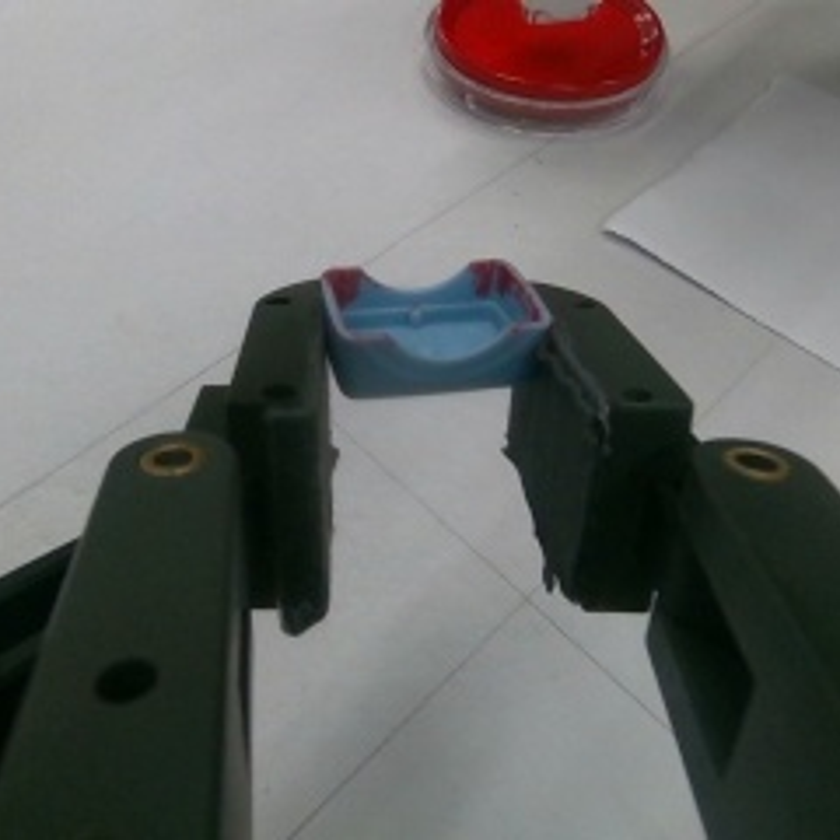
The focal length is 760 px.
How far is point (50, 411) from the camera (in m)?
0.18
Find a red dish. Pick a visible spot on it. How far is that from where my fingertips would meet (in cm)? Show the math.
Where the fingertips would meet: at (404, 387), depth ≈ 10.8 cm
Red dish: at (544, 54), depth ≈ 24.5 cm
Ahead = object depth - fingertip depth = 24.5 - 10.8 = 13.7 cm
Right of the fingertips ≈ 5.1 cm
Down from the fingertips ≈ -11.4 cm
Total distance = √(ahead² + right² + down²) = √(13.7² + 5.1² + (-11.4)²) = 18.5 cm
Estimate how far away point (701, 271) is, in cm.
20.7
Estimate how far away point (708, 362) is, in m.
0.19
